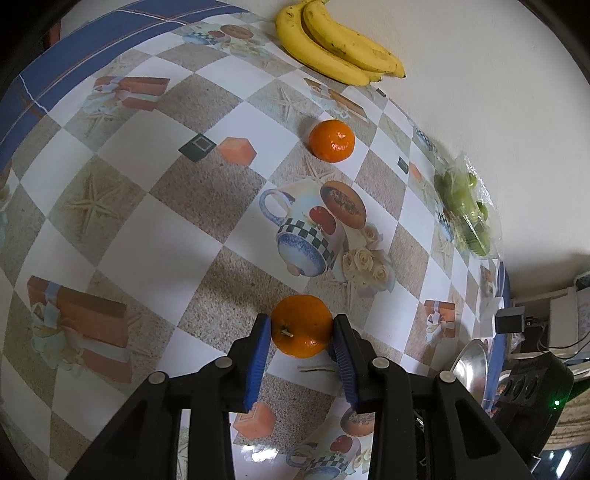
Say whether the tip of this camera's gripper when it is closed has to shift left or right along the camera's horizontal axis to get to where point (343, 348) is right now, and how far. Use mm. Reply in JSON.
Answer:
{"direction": "right", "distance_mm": 20}

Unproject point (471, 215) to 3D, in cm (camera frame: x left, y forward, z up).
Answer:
(-27.2, 27.7, 7.0)

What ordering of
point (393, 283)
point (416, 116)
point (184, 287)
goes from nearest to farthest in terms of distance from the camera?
point (184, 287)
point (393, 283)
point (416, 116)

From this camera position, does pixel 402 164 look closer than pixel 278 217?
No

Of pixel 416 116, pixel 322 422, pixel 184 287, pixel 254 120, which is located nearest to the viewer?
pixel 184 287

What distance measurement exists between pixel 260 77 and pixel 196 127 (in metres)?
0.107

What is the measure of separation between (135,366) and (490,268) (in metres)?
0.623

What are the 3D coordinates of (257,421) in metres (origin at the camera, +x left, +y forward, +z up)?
(0.029, 0.129, -0.114)

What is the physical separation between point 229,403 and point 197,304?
79mm

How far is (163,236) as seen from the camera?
0.126 metres

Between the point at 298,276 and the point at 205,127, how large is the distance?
0.141 meters

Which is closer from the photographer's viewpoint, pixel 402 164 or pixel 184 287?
pixel 184 287

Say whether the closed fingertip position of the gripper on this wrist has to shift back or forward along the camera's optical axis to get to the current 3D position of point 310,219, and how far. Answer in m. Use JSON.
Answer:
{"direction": "forward", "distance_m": 0.047}

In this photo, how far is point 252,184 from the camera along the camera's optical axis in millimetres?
160

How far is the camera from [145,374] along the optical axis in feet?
0.341

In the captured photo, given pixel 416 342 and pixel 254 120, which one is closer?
pixel 254 120

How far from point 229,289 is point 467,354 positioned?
353 millimetres

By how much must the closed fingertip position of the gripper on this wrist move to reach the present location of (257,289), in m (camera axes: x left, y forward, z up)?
(0.027, 0.019, 0.015)

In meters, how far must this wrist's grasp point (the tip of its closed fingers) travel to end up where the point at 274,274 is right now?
0.040

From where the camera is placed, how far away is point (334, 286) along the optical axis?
178 millimetres

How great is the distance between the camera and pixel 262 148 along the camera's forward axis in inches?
6.67

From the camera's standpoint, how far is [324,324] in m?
0.118

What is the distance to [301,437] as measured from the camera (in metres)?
0.139

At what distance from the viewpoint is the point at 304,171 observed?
0.605ft

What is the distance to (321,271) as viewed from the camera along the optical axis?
175mm

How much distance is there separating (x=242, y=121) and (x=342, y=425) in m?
0.279

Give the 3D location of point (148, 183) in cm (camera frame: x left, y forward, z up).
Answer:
(10.4, 12.5, 5.3)
